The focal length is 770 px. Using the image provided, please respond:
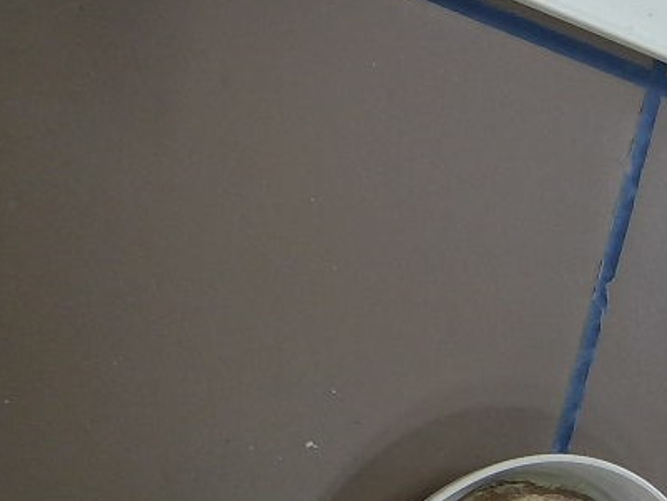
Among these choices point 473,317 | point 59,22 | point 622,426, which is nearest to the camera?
point 59,22

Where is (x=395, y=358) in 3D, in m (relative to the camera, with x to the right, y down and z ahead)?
(0.027, 0.048, 0.345)

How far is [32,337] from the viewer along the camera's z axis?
30.5 cm

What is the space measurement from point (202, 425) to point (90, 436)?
4.3 centimetres

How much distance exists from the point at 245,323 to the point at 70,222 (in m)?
0.079

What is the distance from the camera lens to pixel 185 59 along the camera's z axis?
1.012 feet

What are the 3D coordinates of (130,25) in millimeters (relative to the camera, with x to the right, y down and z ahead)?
(-78, -87, 302)

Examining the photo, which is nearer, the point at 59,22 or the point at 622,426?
the point at 59,22

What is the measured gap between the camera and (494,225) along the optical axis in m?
0.352

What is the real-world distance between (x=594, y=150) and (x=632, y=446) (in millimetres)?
150

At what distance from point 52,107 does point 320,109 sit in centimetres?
10.4

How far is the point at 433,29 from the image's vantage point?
1.098 ft

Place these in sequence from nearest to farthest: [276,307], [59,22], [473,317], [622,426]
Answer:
[59,22]
[276,307]
[473,317]
[622,426]

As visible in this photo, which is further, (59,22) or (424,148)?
(424,148)

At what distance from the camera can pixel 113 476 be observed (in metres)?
0.318

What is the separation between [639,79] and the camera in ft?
1.198

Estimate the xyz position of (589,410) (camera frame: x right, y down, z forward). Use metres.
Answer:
(0.125, 0.078, 0.375)

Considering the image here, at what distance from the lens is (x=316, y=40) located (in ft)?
1.055

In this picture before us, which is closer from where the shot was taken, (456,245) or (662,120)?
(456,245)

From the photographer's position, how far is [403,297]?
34.4 centimetres

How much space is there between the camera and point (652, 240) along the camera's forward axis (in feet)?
1.234

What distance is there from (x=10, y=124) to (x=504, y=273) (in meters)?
0.216

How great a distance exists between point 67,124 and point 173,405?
11.8 cm
